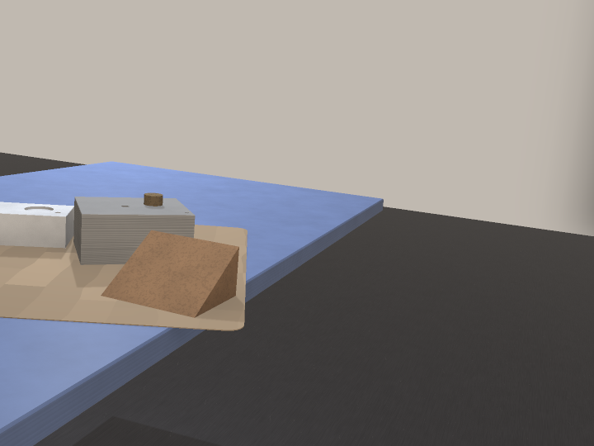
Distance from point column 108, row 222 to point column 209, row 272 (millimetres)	182
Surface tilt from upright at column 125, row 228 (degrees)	0
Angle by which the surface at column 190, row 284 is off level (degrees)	33
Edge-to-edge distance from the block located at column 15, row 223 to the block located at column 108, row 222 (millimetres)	5
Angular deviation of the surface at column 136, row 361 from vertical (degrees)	0
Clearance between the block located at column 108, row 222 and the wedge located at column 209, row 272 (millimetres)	58
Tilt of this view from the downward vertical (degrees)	78
